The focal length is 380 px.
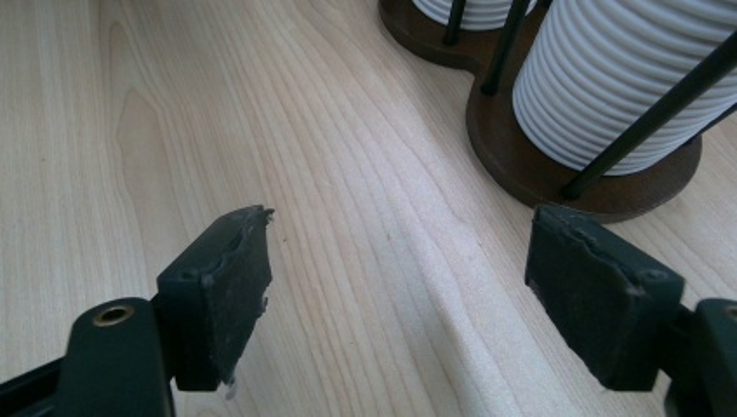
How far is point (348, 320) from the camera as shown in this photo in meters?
0.157

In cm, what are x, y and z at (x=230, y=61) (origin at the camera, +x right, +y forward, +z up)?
(-7.9, 21.8, 8.5)

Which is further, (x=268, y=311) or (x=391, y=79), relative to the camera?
(x=391, y=79)

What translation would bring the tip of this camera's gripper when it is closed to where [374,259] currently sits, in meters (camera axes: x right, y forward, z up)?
(-0.006, 0.055, -0.016)

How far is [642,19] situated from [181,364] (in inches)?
5.77

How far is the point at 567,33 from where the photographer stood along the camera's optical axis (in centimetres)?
13.6

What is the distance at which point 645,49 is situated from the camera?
4.51 inches

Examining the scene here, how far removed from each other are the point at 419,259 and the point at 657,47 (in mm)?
110

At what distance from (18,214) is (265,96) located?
0.434ft

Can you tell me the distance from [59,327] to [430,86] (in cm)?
20.8

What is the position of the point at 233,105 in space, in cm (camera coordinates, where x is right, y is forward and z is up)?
(-7.3, 20.5, 5.6)

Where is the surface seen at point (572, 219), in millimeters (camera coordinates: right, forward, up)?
(48, 88, -3)

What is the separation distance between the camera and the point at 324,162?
0.618ft

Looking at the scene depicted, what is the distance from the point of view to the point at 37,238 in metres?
0.176

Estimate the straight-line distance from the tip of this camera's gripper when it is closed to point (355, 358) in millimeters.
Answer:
67

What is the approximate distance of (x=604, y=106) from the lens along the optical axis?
0.447 feet

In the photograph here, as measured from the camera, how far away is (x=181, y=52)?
0.222m

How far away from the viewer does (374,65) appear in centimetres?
21.3

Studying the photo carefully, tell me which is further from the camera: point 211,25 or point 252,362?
point 211,25

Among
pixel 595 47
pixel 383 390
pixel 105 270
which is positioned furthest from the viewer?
pixel 105 270

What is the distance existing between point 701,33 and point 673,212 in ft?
0.322

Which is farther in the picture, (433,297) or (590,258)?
(433,297)

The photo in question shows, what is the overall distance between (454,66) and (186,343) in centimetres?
19.2

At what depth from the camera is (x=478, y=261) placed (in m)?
0.166

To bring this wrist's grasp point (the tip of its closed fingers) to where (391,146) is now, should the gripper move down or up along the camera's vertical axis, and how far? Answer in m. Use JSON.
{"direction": "up", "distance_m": 0.037}

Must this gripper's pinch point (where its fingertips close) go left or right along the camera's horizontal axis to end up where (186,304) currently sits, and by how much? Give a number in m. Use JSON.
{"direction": "left", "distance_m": 0.040}

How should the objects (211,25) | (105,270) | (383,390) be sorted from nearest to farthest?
1. (383,390)
2. (105,270)
3. (211,25)
